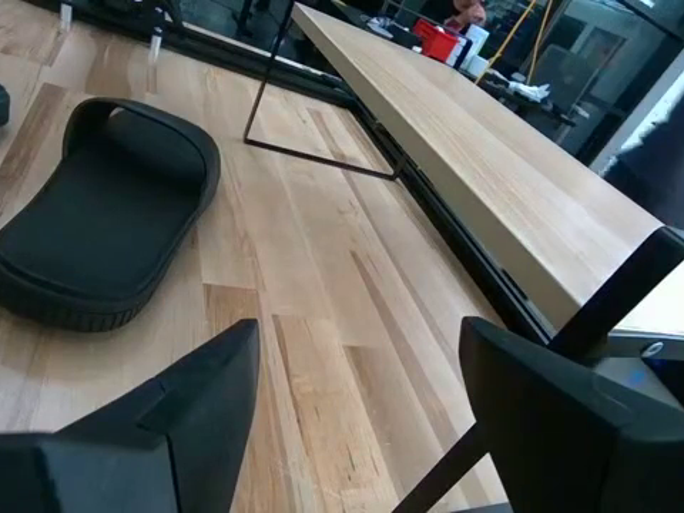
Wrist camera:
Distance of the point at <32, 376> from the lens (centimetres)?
Approximately 20.1 cm.
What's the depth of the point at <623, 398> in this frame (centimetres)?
Approximately 6.9 cm.
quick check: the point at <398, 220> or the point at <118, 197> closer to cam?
The point at <118, 197>.
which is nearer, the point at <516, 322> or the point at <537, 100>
The point at <516, 322>.
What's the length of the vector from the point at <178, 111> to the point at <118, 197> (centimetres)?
Approximately 22.9 cm.
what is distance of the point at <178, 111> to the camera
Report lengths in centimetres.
Approximately 48.2 cm.
